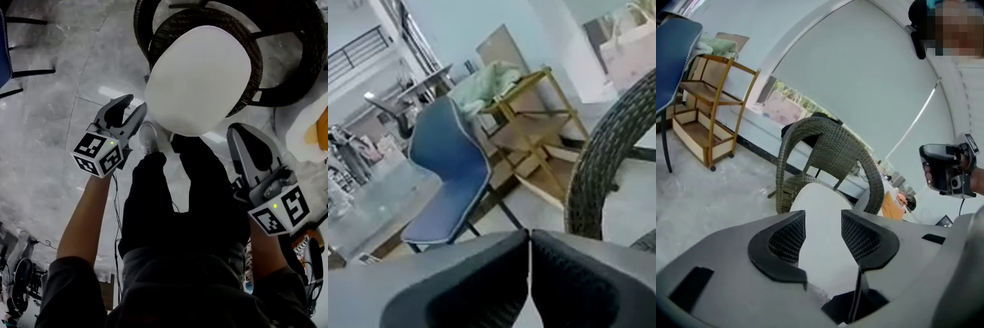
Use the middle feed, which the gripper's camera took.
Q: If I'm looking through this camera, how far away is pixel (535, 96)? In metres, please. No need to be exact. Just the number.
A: 1.40
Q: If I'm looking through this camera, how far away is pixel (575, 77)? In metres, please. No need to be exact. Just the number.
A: 1.11
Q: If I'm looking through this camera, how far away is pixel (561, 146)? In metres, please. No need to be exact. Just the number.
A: 1.44
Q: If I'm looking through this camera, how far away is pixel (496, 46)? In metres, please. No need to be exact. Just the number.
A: 1.53
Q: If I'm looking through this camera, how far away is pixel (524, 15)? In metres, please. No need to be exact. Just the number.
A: 1.05
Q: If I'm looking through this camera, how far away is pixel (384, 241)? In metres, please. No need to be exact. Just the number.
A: 1.82
